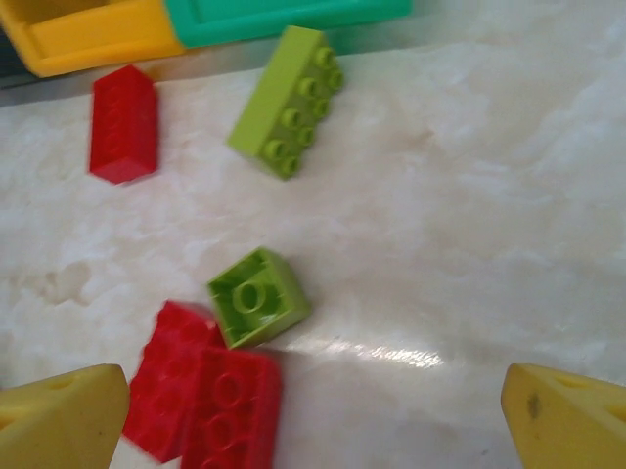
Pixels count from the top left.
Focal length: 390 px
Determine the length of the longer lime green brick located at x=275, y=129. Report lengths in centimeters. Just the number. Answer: 6.4
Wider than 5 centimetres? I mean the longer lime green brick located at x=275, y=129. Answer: no
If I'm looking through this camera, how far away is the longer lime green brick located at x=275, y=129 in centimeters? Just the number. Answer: 16.9
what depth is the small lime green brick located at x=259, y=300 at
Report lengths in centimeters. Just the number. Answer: 16.7
